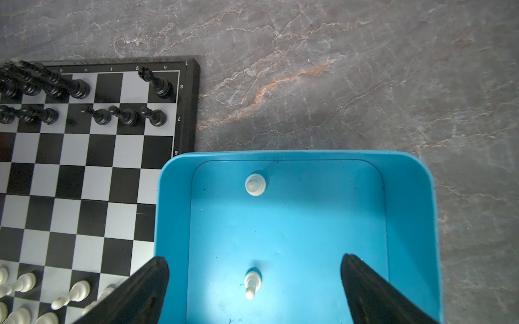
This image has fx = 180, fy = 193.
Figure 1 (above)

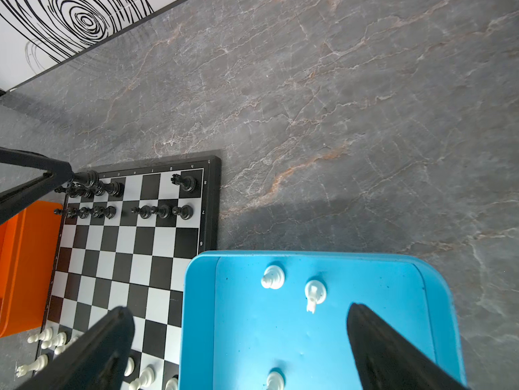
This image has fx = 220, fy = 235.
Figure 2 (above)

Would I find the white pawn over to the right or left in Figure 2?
Left
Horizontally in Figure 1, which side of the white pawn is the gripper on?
Right
